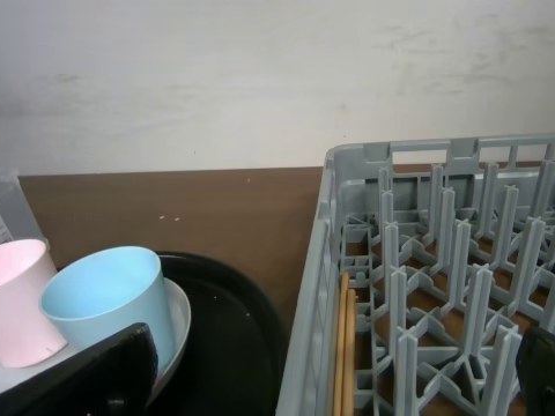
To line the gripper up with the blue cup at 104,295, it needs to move 174 mm left.
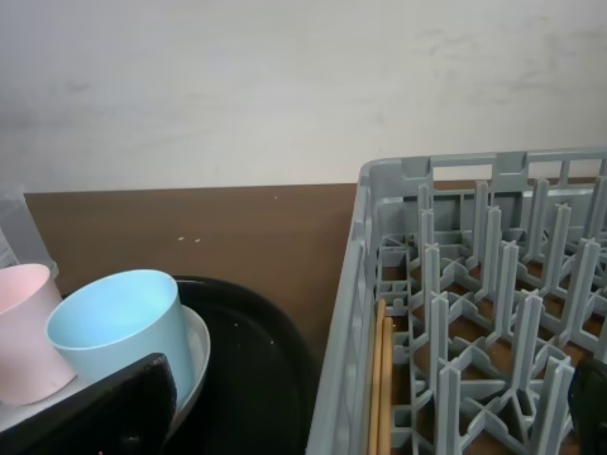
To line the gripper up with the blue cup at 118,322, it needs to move 174 mm left.
